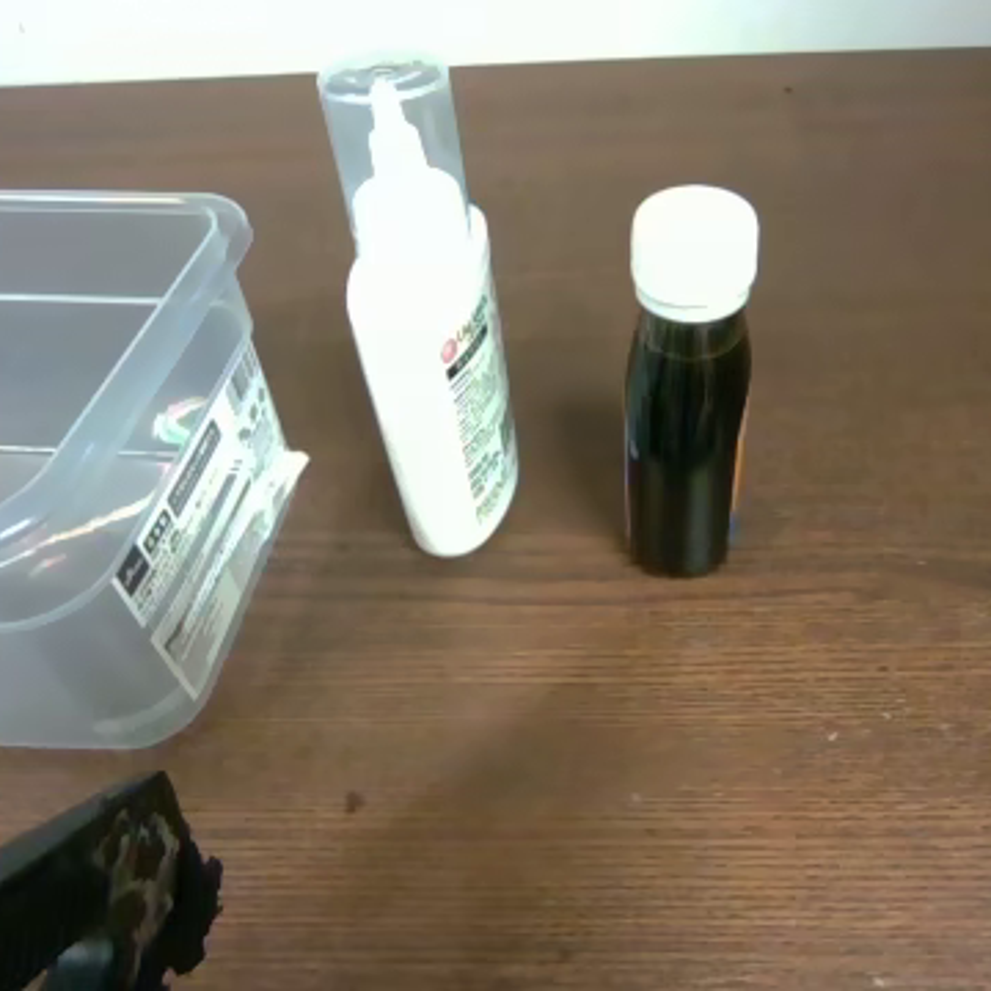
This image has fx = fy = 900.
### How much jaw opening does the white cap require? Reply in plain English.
The white cap is roughly 0.029 m across.

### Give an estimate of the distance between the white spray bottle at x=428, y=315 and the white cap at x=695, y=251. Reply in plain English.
The distance separating the white spray bottle and the white cap is roughly 0.067 m.

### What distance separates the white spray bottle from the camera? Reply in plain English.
Measured from the camera, the white spray bottle is 0.221 m away.

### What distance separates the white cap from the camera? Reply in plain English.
The white cap is at a depth of 0.209 m.

